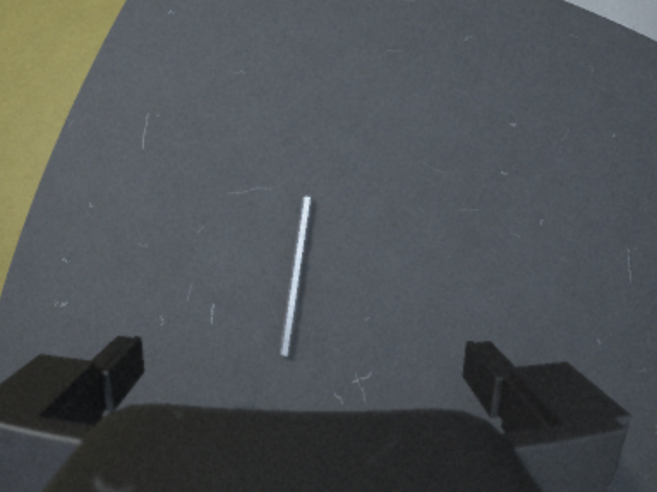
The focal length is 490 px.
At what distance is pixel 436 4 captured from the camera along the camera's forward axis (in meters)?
0.201

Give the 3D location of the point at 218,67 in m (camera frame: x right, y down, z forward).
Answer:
(-0.045, -0.073, 0.189)

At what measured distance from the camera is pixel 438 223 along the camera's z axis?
0.597 ft

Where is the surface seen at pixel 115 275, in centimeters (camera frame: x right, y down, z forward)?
(-7.9, 1.2, 17.1)

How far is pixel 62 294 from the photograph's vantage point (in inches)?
6.63

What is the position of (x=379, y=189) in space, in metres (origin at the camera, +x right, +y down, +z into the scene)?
(0.019, -0.021, 0.183)

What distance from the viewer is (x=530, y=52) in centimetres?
19.9

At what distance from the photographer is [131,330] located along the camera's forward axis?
0.168m

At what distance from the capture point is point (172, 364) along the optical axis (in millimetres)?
167

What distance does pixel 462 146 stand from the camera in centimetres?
18.8

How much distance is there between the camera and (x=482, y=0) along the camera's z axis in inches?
8.00

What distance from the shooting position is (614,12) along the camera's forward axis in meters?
0.209
